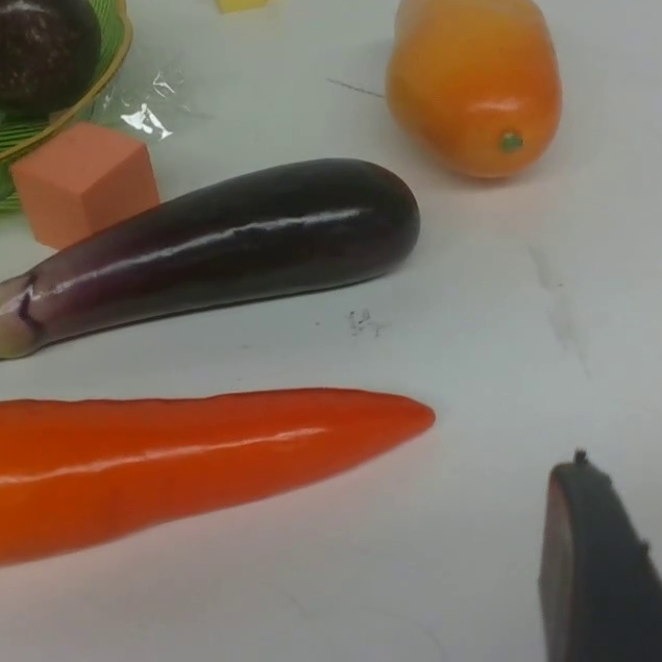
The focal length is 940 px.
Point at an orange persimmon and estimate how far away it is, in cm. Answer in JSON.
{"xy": [474, 74], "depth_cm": 33.6}
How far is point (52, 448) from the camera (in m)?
0.253
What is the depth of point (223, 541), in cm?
26.4
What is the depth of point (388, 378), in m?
0.304
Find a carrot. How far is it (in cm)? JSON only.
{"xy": [34, 477], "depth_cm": 24.8}
